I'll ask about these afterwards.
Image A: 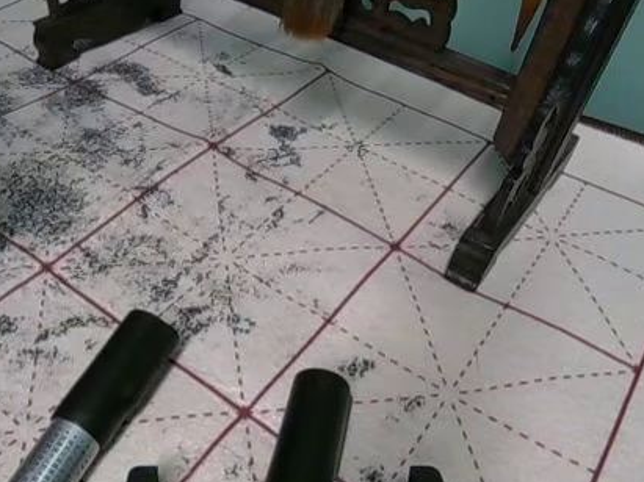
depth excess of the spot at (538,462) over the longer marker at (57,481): 3.8 centimetres
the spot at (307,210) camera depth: 27.2 centimetres
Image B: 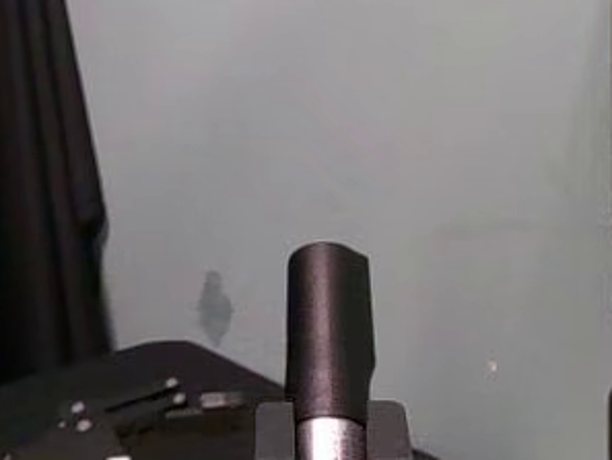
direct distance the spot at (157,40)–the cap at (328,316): 63.0 centimetres
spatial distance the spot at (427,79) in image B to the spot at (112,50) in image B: 42.5 centimetres
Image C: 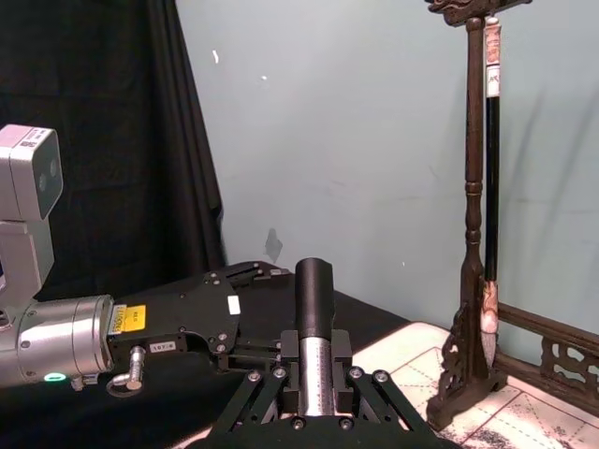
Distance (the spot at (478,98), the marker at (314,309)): 21.1 centimetres
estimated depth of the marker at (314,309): 16.4 centimetres
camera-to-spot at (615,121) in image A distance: 34.7 centimetres
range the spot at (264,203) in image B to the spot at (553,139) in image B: 28.2 centimetres
